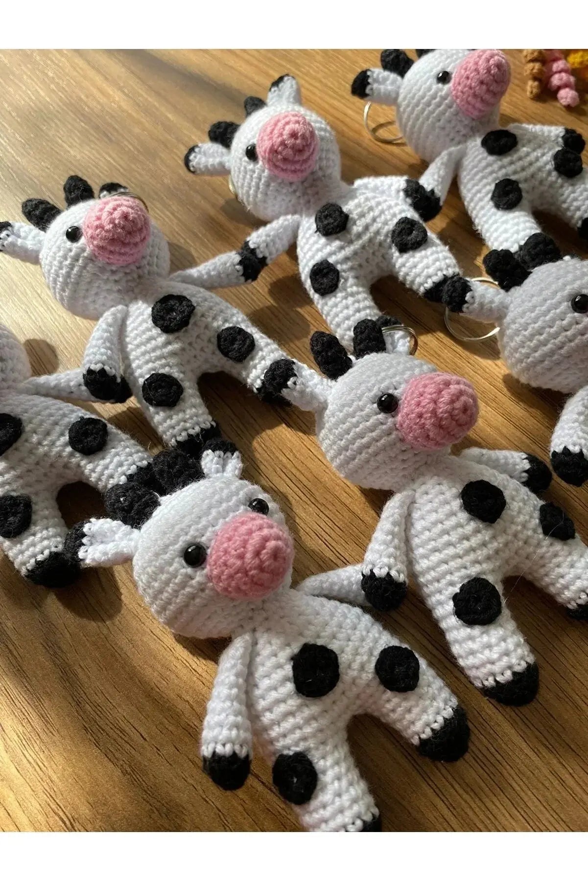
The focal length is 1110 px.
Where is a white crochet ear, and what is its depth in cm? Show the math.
Pixel: (107, 542)
Endpoints: (79, 547), (138, 537)
Span in pixels = √((138 − 79)² + (547 − 537)²) = 60 px
Actual span ≈ 1.7 cm
Distance from the camera = focal length × actual span ÷ span in pixels = 1110 × 1.7 ÷ 60 = 31.4 cm
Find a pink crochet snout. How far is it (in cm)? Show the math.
Pixel: (249, 557)
Endpoints: (219, 592), (278, 525)
Span in pixels = √((278 − 219)² + (592 − 525)²) = 89 px
Actual span ≈ 2.4 cm
Distance from the camera = focal length × actual span ÷ span in pixels = 1110 × 2.4 ÷ 89 = 29.9 cm
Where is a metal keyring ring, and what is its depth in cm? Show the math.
Pixel: (462, 336)
Endpoints: (462, 342), (487, 277)
Span in pixels = √((487 − 462)² + (342 − 277)²) = 70 px
Actual span ≈ 2.5 cm
Distance from the camera = focal length × actual span ÷ span in pixels = 1110 × 2.5 ÷ 70 = 39.6 cm
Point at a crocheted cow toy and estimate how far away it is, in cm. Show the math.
Pixel: (273, 642)
Endpoints: (154, 459), (379, 826)
Span in pixels = √((379 − 154)² + (826 − 459)²) = 430 px
Actual span ≈ 12.0 cm
Distance from the camera = focal length × actual span ÷ span in pixels = 1110 × 12.0 ÷ 430 = 31.0 cm
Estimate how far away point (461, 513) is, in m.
0.326
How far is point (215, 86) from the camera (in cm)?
45.8
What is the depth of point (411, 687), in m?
0.308
